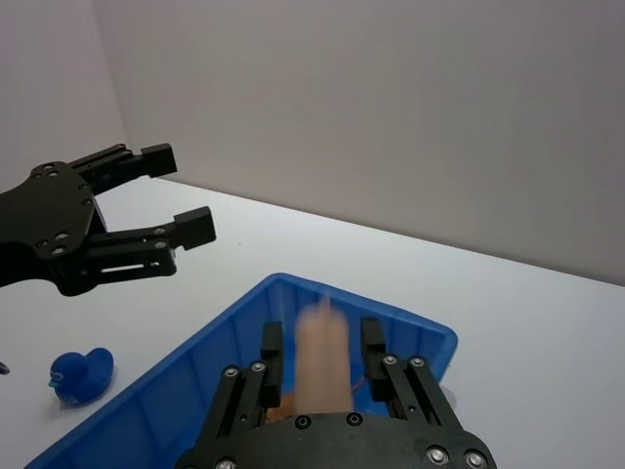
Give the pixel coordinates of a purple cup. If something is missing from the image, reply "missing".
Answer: missing
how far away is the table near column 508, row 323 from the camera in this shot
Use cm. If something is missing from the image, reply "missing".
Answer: 39.3
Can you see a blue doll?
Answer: Yes.
